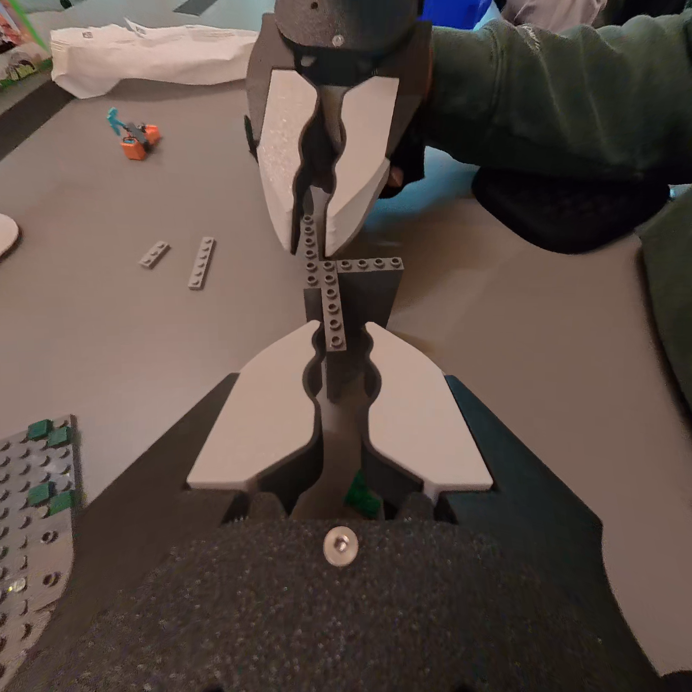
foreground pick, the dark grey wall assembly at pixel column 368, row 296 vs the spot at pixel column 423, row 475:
The spot at pixel column 423, row 475
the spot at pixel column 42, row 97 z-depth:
31.1 cm
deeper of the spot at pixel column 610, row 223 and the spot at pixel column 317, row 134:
The spot at pixel column 610, row 223
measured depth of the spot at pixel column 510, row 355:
18.9 cm
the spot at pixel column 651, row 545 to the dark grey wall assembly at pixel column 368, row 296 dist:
18.3 cm
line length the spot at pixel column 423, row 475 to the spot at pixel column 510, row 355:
15.5 cm
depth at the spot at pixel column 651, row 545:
14.1 cm
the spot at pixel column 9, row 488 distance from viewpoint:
13.3 cm
